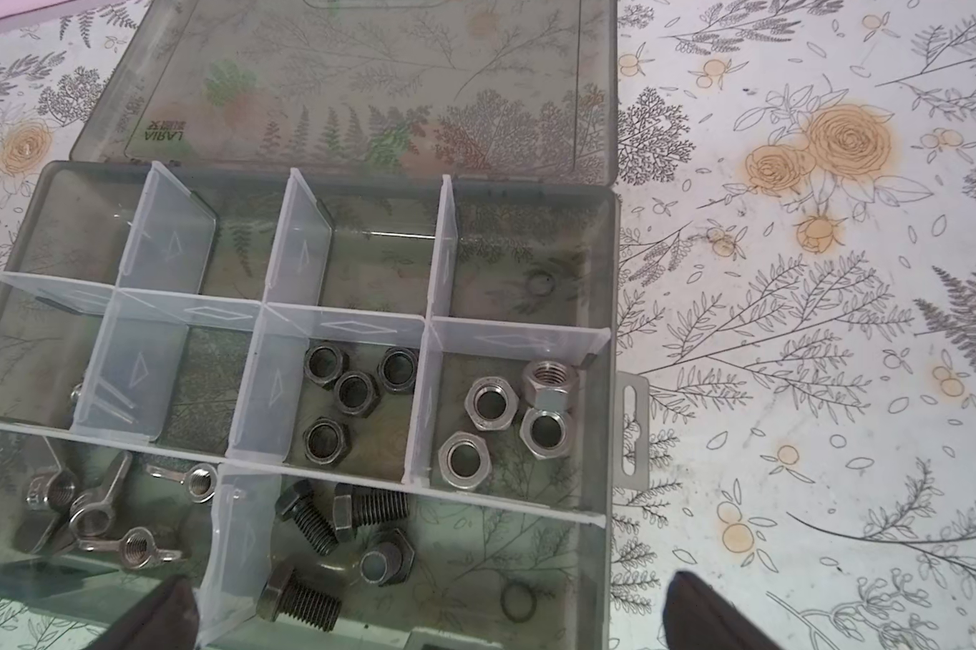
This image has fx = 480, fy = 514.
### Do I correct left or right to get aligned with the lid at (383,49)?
left

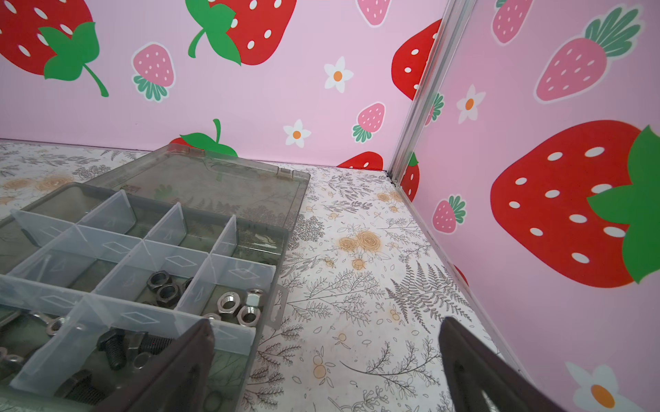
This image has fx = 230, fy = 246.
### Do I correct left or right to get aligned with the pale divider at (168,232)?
left

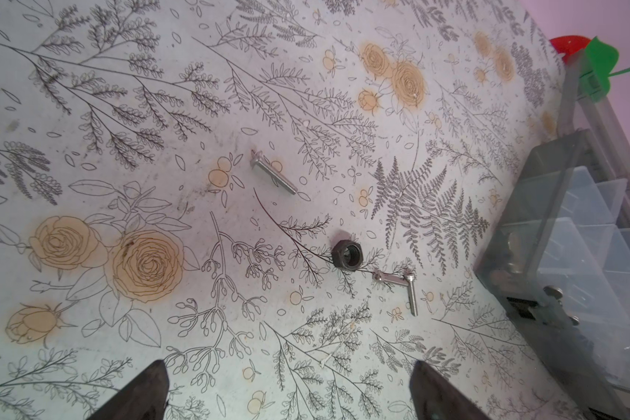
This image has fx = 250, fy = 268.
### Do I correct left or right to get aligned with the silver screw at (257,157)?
left

